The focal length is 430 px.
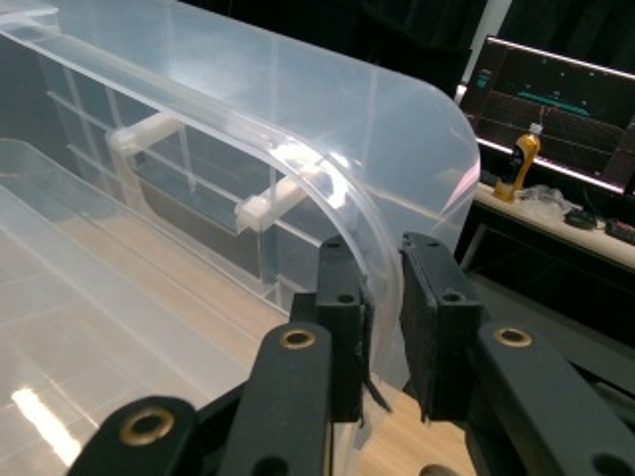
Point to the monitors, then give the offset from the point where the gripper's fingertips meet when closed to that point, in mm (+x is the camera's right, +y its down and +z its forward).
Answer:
(620, 127), offset (923, -349, 1161)

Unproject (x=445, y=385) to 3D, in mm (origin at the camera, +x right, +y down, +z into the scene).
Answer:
(23, 27, 77)

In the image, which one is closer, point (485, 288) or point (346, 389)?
point (346, 389)

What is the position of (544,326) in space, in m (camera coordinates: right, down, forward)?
(0.815, 0.317, 1.493)

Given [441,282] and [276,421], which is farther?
[441,282]

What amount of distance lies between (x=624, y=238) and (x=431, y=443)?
1111 mm

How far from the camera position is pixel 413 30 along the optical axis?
1.737 m

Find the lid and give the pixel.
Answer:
(391, 246)

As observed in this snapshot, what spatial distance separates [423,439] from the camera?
1.356 feet

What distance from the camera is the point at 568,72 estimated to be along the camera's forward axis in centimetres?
131.0

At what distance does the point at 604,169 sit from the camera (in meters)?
1.315

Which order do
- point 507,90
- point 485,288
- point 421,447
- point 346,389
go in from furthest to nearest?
point 485,288 → point 507,90 → point 421,447 → point 346,389

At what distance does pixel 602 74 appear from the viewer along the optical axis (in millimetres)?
1268

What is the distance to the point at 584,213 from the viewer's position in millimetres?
1247

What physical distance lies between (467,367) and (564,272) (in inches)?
74.92

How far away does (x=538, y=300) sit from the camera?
1760 mm

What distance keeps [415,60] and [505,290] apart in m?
0.964

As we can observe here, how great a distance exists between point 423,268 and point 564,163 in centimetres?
152.5

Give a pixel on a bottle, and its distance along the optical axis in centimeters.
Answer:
(522, 153), 114.7 centimeters

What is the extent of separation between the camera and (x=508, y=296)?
1.554 metres
